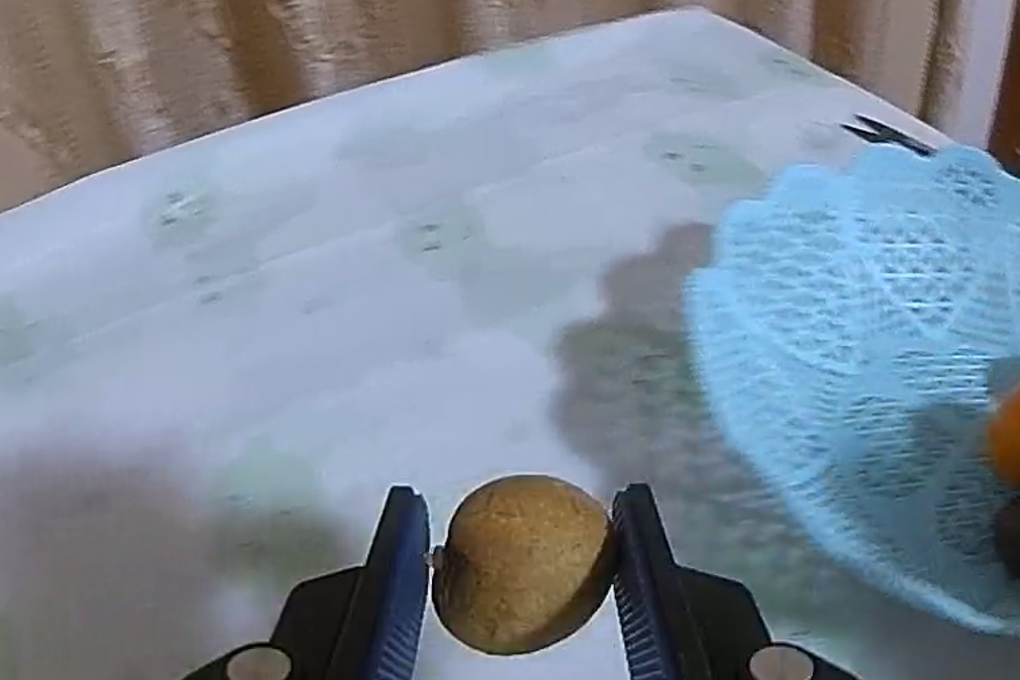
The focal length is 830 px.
Q1. Of the two sideways gaps around the blue basket @ (867, 306), is the gap to the left border the larger one?
[1] yes
[2] no
A1. 1

Q2. If I pad the canvas so the blue basket @ (867, 306) ends up centred, which side needs the extra padding, left or right?
[1] left
[2] right
A2. 2

